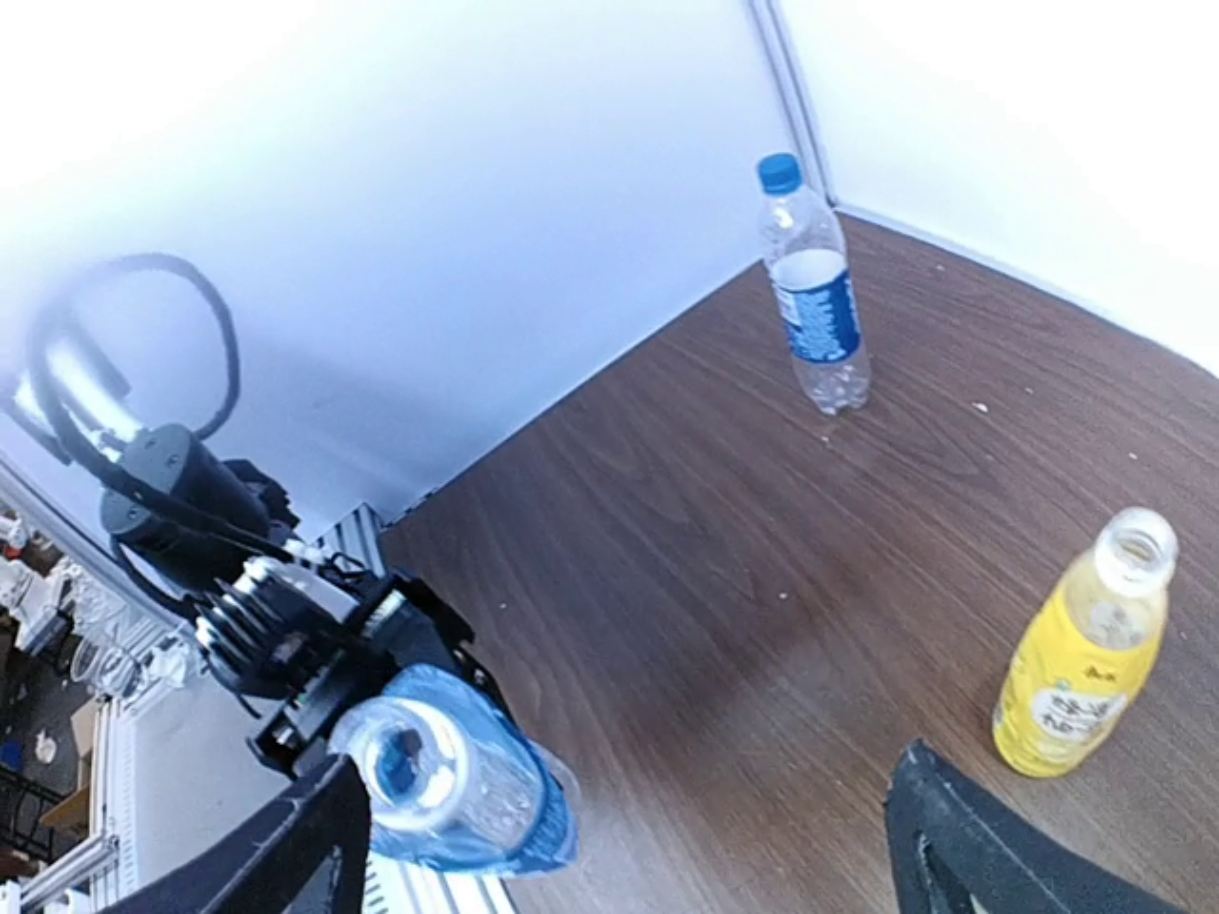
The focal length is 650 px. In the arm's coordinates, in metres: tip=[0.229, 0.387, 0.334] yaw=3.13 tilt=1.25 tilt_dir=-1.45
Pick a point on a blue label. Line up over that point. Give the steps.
Blue label: at (819, 315)
Going straight down, the gripper lands: below the image
Error right in the image ~ 0.085 m
Error up in the image ~ 0.383 m
Image right, in the arm's axes = (cos(yaw), sin(yaw)) = (cos(3.13), sin(3.13)) = (-1.000, 0.012)
Image up, in the arm's axes = (-sin(yaw), cos(yaw)) = (-0.012, -1.000)
Move = error right * image right + error up * image up = 0.085 * (-1.000, 0.012) + 0.383 * (-0.012, -1.000) = (-0.090, -0.382) m
Goal = tip + move = (0.229, 0.387) + (-0.090, -0.382) = (0.139, 0.005) m
Distance to move = sqrt((-0.090)**2 + (-0.382)**2) = 0.392 m
Lined up before moving (within 0.02 m)? 0.392 >= 0.02, so no
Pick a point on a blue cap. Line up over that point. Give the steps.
Blue cap: at (781, 176)
Going straight down, the gripper lands: below the image
Error right in the image ~ 0.087 m
Error up in the image ~ 0.391 m
Image right, in the arm's axes = (cos(yaw), sin(yaw)) = (cos(3.13), sin(3.13)) = (-1.000, 0.012)
Image up, in the arm's axes = (-sin(yaw), cos(yaw)) = (-0.012, -1.000)
Move = error right * image right + error up * image up = 0.087 * (-1.000, 0.012) + 0.391 * (-0.012, -1.000) = (-0.092, -0.390) m
Goal = tip + move = (0.229, 0.387) + (-0.092, -0.390) = (0.137, -0.003) m
Distance to move = sqrt((-0.092)**2 + (-0.390)**2) = 0.401 m
Lined up before moving (within 0.02 m)? 0.401 >= 0.02, so no
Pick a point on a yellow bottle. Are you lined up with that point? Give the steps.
Yellow bottle: at (1086, 655)
Going straight down, the gripper lands: below the image
Error right in the image ~ 0.131 m
Error up in the image ~ 0.060 m
Image right, in the arm's axes = (cos(yaw), sin(yaw)) = (cos(3.13), sin(3.13)) = (-1.000, 0.012)
Image up, in the arm's axes = (-sin(yaw), cos(yaw)) = (-0.012, -1.000)
Move = error right * image right + error up * image up = 0.131 * (-1.000, 0.012) + 0.060 * (-0.012, -1.000) = (-0.132, -0.058) m
Goal = tip + move = (0.229, 0.387) + (-0.132, -0.058) = (0.097, 0.329) m
Distance to move = sqrt((-0.132)**2 + (-0.058)**2) = 0.144 m
Lined up (within 0.02 m)? 0.144 >= 0.02, so no
